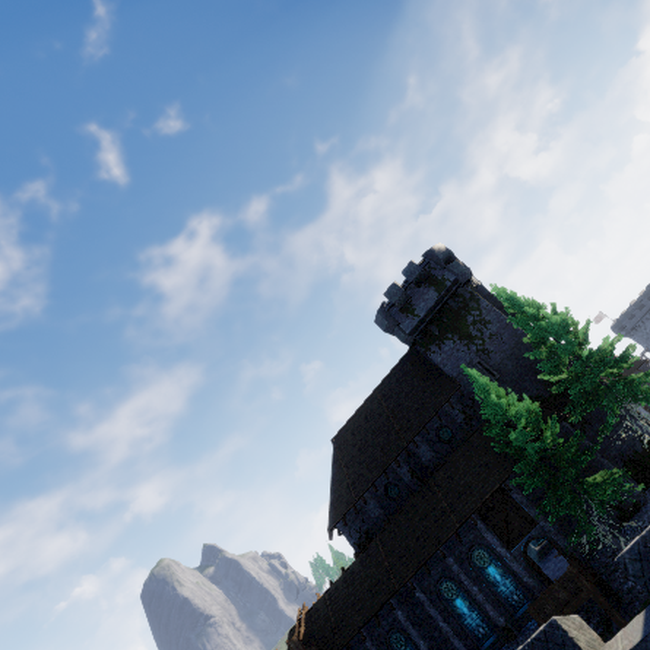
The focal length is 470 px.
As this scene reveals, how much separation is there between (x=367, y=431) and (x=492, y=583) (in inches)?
535

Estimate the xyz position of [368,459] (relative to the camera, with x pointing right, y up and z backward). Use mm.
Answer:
(3577, -10280, -38050)

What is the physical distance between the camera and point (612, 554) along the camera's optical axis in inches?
1042

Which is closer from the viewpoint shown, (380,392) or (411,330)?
(411,330)

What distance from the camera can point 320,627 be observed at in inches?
1410

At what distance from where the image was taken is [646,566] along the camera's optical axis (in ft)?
29.5

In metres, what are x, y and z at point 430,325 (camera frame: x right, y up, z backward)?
(8.20, 0.20, -35.93)

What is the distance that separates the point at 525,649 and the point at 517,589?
22.5 m

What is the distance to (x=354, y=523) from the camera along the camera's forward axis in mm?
37693

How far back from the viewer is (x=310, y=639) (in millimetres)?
36131

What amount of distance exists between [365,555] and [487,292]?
2095 centimetres

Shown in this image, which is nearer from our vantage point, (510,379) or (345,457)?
(510,379)

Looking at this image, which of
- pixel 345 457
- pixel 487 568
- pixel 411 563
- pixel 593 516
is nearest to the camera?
pixel 593 516

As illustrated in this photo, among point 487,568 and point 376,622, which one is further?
point 376,622

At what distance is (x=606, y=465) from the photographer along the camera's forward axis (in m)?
27.2

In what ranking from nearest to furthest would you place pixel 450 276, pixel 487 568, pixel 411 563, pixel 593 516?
pixel 593 516 → pixel 487 568 → pixel 411 563 → pixel 450 276

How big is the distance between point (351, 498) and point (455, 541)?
9.06 meters

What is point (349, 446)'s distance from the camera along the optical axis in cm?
4042

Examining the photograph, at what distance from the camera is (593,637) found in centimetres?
1015

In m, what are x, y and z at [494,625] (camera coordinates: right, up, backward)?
(10.13, -17.52, -29.56)

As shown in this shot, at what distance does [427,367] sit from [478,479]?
939cm

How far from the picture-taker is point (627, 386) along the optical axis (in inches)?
950

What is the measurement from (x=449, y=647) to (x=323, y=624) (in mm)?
9238
